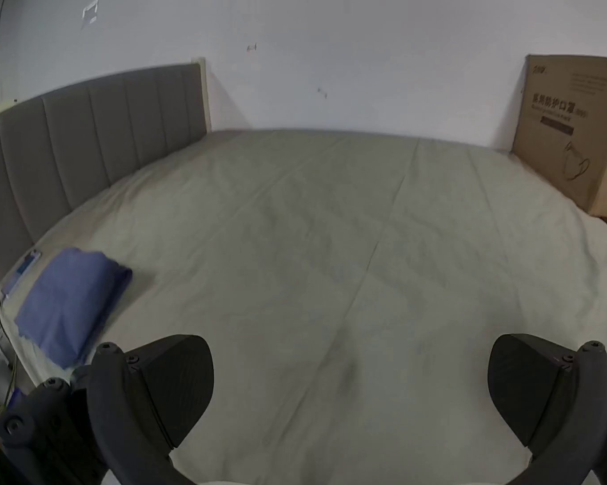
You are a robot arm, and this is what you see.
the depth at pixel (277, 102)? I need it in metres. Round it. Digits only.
1.03
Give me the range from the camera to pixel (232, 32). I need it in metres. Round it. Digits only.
0.87
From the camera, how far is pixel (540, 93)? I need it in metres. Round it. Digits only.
0.56
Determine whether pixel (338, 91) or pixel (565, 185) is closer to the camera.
pixel (565, 185)
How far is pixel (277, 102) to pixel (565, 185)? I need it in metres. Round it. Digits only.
1.23
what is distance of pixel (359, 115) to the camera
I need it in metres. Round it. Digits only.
0.98
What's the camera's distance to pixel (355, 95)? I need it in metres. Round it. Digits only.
0.93
